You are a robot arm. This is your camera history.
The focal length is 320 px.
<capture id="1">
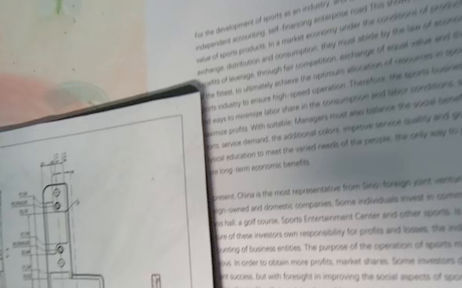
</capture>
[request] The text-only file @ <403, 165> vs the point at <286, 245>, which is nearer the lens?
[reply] The text-only file @ <403, 165>
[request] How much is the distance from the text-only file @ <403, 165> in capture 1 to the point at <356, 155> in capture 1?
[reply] 0.021 metres
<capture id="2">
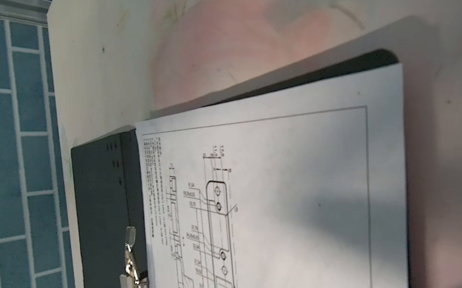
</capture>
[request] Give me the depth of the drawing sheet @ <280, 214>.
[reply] 0.128 metres
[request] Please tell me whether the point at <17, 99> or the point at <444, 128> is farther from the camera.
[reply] The point at <17, 99>
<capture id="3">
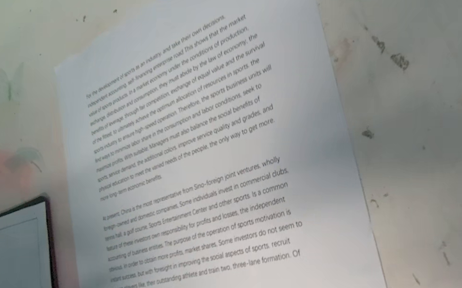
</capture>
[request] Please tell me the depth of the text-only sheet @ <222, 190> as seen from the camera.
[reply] 0.178 metres
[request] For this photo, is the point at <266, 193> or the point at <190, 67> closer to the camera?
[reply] The point at <266, 193>
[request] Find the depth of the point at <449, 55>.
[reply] 0.116 metres
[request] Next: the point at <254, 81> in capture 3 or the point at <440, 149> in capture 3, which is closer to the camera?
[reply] The point at <440, 149> in capture 3
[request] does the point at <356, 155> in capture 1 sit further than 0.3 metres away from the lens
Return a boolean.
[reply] False
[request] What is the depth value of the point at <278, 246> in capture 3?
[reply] 0.154 metres
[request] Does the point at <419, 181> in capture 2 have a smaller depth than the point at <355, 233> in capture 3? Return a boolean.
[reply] True
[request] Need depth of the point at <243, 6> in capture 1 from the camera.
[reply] 0.172 metres
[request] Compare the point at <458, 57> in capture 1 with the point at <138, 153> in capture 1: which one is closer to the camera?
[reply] The point at <458, 57> in capture 1
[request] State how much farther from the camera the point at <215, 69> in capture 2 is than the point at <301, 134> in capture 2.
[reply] 0.062 metres
